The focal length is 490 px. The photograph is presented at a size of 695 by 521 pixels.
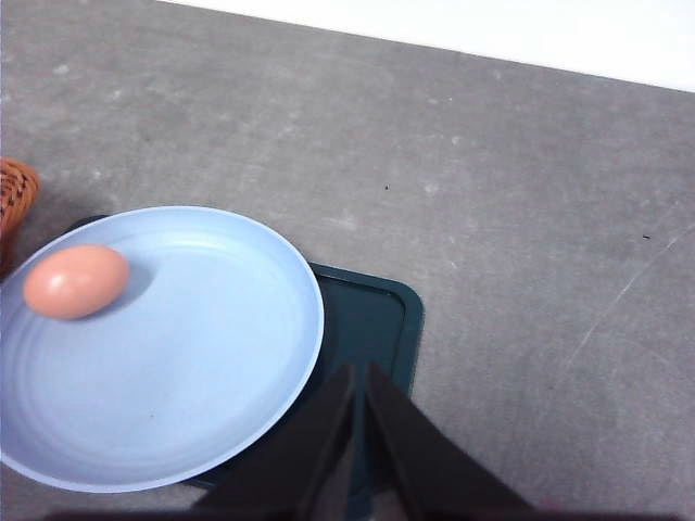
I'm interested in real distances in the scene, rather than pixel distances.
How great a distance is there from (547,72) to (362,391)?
62.3 centimetres

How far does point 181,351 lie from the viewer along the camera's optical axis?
31.0cm

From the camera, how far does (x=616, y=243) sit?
0.418 meters

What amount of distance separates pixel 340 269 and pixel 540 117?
0.325m

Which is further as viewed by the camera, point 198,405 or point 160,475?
point 198,405

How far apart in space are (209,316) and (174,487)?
0.349 feet

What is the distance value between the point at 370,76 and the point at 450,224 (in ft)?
0.825

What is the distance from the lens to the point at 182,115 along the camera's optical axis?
49.3 cm

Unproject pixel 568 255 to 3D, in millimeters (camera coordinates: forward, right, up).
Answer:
(403, 173, 3)

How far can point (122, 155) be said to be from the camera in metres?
0.444

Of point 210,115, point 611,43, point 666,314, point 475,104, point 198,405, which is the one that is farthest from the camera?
point 611,43

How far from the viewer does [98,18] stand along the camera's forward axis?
621 millimetres

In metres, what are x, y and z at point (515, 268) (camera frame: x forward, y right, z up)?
(0.389, 0.125, -0.007)

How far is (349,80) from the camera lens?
1.859 ft

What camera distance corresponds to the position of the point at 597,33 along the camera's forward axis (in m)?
0.587

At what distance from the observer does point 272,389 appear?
0.290 m

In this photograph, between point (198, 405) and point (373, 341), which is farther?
point (373, 341)

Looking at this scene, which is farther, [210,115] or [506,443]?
[210,115]

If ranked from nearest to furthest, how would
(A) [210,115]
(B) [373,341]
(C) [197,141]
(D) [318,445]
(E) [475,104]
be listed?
(D) [318,445], (B) [373,341], (C) [197,141], (A) [210,115], (E) [475,104]

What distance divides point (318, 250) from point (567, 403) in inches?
8.06

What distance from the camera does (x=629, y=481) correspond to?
28.4cm

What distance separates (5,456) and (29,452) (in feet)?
0.039

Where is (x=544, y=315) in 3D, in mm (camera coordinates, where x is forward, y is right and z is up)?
(361, 137, -41)
